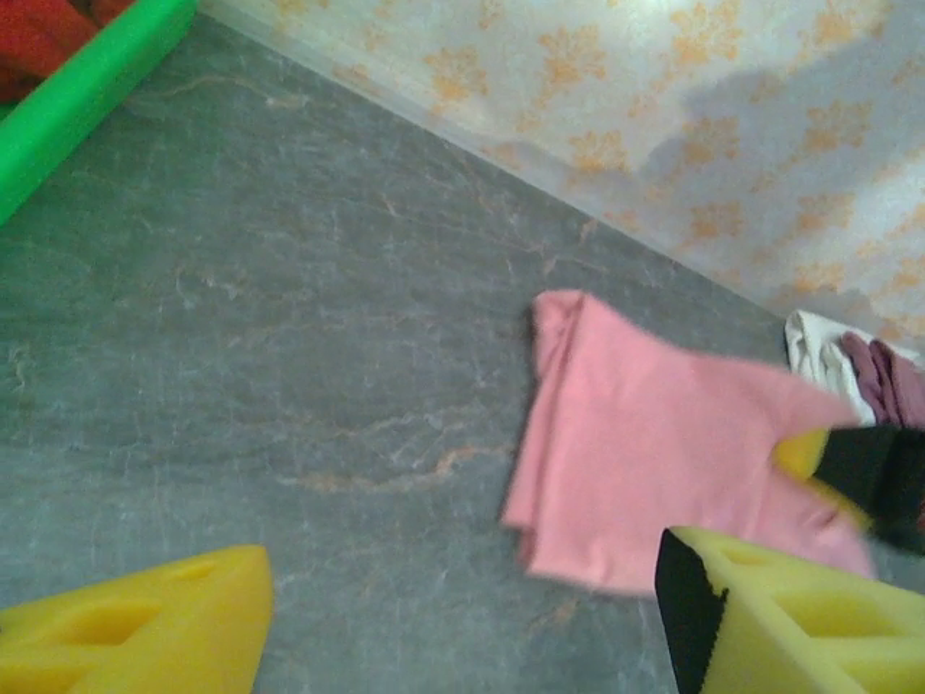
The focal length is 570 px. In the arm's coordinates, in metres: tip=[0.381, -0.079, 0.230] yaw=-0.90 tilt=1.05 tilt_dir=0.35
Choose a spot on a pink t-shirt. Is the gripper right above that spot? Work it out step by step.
Pink t-shirt: at (649, 450)
Going straight down, the gripper lands at: (243, 629)
Error right in the image ≈ 0.239 m
Error up in the image ≈ 0.113 m
Image right, in the arm's axes = (cos(yaw), sin(yaw)) = (cos(-0.90), sin(-0.90)) = (0.622, -0.783)
Image up, in the arm's axes = (-sin(yaw), cos(yaw)) = (0.783, 0.622)
Move = error right × image right + error up × image up = 0.239 × (0.622, -0.783) + 0.113 × (0.783, 0.622) = (0.237, -0.117) m
New position = tip + move = (0.381, -0.079) + (0.237, -0.117) = (0.618, -0.196) m
Distance to move = √(0.237² + (-0.117)²) = 0.264 m
Lined up (within 0.02 m)? 0.264 ≥ 0.02, so no
